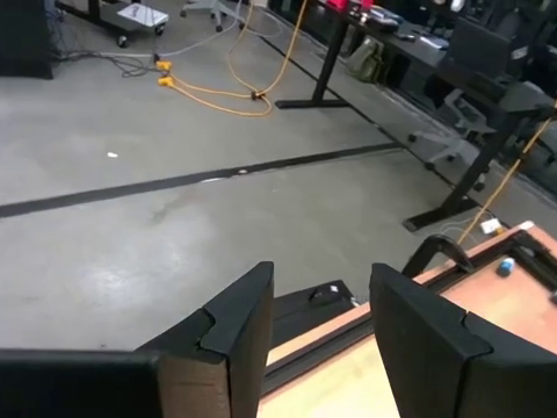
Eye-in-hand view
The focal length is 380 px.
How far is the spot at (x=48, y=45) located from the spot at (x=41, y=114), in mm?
486
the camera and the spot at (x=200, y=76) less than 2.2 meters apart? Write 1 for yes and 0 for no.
0
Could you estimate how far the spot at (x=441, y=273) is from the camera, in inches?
21.2
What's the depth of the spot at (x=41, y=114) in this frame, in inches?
78.0
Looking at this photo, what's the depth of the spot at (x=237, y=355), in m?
0.062
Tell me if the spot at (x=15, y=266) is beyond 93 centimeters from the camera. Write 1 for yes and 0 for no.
1
